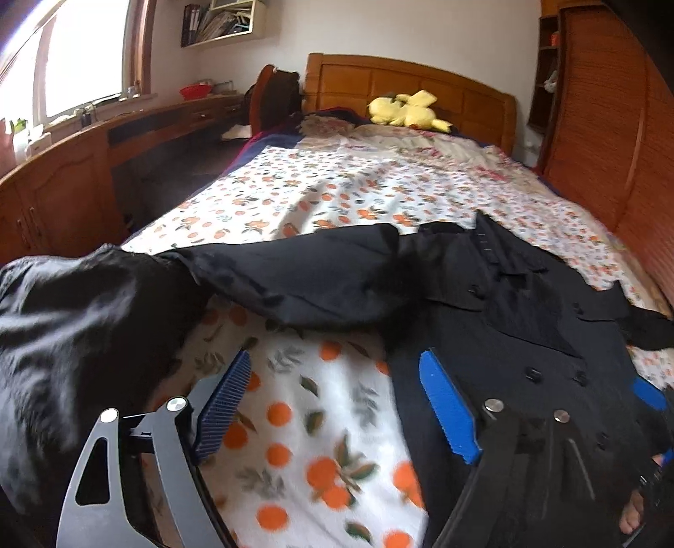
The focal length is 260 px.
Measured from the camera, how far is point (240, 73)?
1.327 metres

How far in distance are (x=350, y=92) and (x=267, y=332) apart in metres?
1.661

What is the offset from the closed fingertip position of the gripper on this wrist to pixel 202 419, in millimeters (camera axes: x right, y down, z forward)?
(-41, 7, -66)

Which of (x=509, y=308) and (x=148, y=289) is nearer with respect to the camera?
(x=148, y=289)

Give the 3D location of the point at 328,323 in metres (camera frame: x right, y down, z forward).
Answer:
(-0.005, 0.034, 0.221)

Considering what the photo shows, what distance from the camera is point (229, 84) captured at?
1369 mm

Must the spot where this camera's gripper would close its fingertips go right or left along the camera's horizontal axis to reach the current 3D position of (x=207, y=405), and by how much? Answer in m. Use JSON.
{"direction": "left", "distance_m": 0.041}

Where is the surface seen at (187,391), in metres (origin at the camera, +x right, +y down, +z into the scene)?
(-0.124, 0.091, 0.180)

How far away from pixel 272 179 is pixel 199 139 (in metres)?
0.901

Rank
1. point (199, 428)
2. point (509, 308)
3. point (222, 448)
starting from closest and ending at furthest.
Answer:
point (199, 428), point (222, 448), point (509, 308)

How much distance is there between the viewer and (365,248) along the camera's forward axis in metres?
0.266

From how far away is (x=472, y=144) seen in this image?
117.3cm

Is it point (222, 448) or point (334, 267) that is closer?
point (222, 448)

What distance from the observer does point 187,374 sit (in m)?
0.189

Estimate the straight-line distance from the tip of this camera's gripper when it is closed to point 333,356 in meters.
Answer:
0.104

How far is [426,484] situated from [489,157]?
155.1cm

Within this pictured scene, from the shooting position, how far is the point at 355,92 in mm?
1312

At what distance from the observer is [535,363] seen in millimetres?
221

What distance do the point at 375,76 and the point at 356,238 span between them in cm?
161.3

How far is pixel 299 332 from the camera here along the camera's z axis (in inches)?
9.77

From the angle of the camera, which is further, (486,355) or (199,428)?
(486,355)

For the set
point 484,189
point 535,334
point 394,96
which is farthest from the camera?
point 394,96

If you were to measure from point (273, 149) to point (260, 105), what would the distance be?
0.773 feet

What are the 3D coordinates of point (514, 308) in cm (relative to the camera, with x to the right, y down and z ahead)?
(24.4, 3.4, 29.0)

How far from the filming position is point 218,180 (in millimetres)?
614

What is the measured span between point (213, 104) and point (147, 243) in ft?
4.218

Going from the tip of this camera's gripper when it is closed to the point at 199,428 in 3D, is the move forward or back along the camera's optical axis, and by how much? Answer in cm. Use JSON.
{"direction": "back", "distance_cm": 6.9}
